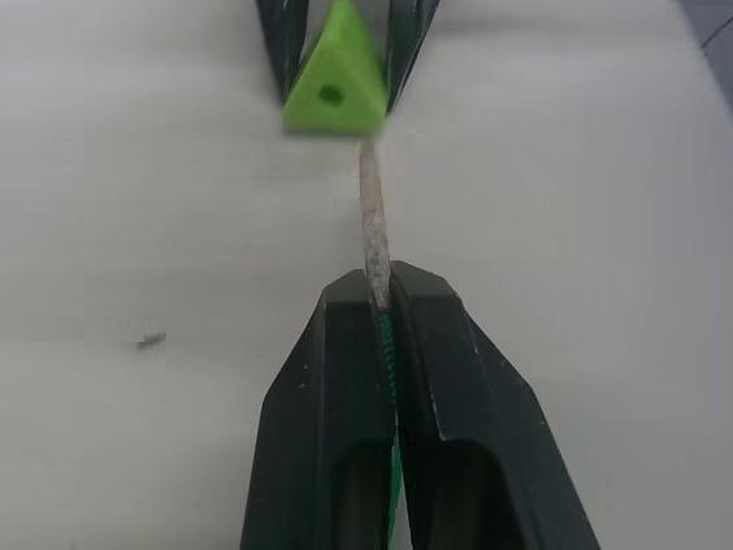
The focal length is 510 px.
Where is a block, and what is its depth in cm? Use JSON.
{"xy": [333, 68], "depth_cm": 14.8}
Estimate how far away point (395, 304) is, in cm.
8.1
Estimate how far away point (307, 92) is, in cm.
15.5
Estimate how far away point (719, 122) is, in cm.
15.3
